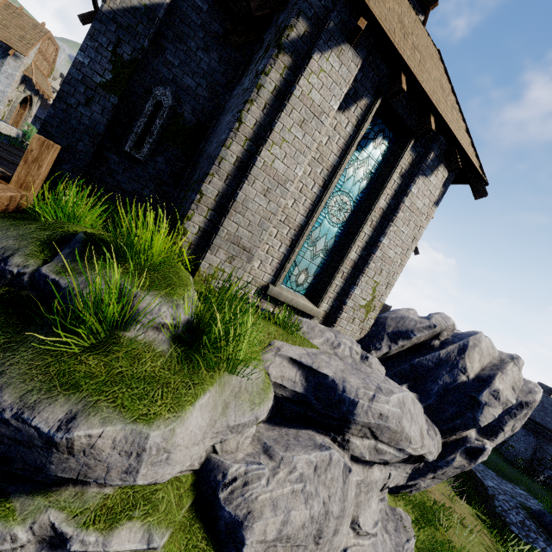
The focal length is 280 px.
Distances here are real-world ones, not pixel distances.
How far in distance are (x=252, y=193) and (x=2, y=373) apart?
4249 mm

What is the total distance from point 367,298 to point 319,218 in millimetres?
2599

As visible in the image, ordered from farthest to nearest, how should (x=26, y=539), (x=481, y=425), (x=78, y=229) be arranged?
1. (x=481, y=425)
2. (x=78, y=229)
3. (x=26, y=539)

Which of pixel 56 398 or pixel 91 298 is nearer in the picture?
pixel 56 398

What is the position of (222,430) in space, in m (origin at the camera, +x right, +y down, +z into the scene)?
(-0.61, 1.77, 3.15)

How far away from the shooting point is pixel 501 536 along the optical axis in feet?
35.5

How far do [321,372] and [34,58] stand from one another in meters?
34.3

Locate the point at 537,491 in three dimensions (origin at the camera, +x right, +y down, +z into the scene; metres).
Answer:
(18.42, 15.14, 19.42)

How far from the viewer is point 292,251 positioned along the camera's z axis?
6199mm

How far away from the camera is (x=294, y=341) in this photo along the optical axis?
18.1 feet

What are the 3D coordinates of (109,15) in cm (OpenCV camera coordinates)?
(-361, -562, 597)

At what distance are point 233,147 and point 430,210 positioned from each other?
5.87m

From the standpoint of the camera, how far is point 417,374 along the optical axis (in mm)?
7793

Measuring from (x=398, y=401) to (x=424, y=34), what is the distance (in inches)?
378

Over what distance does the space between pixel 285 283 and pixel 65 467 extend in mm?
4994

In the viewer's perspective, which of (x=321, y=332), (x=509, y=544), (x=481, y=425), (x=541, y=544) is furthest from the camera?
(x=541, y=544)

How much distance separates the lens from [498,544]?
9.95 meters

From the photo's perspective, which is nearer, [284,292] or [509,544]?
[284,292]

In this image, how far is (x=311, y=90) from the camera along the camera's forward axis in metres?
5.26

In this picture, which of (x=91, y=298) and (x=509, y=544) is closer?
(x=91, y=298)

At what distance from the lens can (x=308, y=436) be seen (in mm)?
4391

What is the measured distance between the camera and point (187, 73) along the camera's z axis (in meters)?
7.03

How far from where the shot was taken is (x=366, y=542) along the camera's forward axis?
5125 mm
